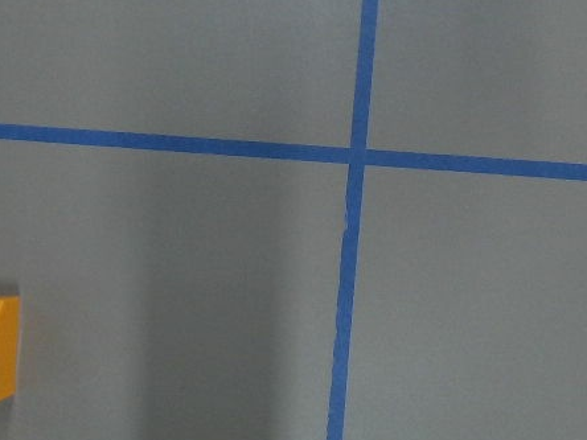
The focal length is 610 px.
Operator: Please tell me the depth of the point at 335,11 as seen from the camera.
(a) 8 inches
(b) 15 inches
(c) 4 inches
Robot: (b)
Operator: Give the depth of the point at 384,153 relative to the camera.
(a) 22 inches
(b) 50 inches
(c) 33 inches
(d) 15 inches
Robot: (d)
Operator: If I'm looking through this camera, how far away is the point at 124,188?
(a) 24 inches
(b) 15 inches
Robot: (b)
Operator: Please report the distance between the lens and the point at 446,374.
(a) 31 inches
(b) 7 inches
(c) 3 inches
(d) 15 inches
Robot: (d)
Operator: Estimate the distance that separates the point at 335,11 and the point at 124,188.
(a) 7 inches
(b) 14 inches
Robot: (a)
